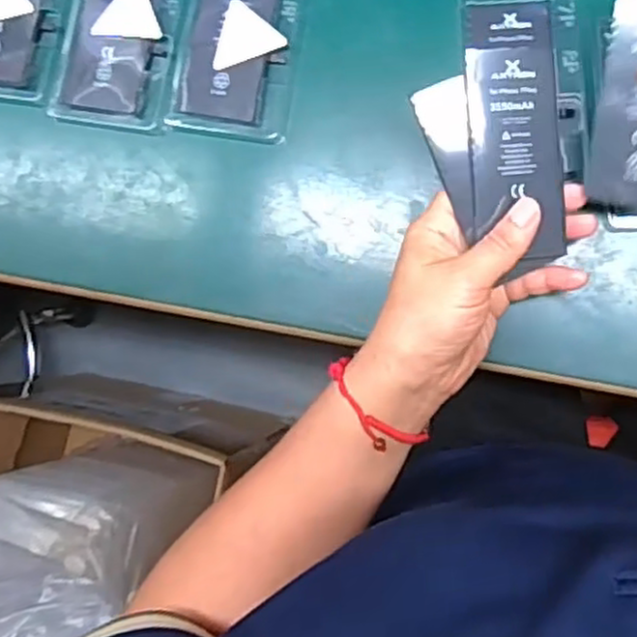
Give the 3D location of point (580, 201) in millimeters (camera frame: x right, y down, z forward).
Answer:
(139, -62, 365)

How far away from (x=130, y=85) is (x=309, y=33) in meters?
0.117

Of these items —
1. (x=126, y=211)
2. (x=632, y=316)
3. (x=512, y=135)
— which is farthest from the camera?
(x=126, y=211)

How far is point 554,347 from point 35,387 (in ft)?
3.115

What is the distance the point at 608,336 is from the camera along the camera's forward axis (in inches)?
15.94

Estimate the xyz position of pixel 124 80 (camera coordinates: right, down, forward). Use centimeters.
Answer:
(-12.0, -15.1, 45.6)

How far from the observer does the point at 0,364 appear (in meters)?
1.155

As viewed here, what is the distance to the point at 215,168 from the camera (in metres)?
0.450

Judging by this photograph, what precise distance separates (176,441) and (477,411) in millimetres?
445

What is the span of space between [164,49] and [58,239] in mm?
134

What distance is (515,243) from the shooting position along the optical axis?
34.9cm

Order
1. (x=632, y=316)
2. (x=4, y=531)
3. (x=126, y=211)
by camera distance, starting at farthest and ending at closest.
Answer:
(x=4, y=531), (x=126, y=211), (x=632, y=316)

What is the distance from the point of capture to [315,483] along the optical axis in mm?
393

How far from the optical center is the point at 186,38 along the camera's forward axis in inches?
17.50

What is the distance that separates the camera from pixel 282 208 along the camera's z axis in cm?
44.3

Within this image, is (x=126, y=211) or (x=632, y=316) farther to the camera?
(x=126, y=211)

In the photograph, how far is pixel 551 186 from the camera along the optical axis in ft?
1.190

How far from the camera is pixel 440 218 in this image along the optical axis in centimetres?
36.8

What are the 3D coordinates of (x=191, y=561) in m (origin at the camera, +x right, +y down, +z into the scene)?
(-0.060, 0.119, 0.409)

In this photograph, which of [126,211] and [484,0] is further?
[126,211]

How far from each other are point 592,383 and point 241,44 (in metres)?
0.292

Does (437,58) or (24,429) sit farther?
(24,429)

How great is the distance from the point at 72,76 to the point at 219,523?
0.931 feet
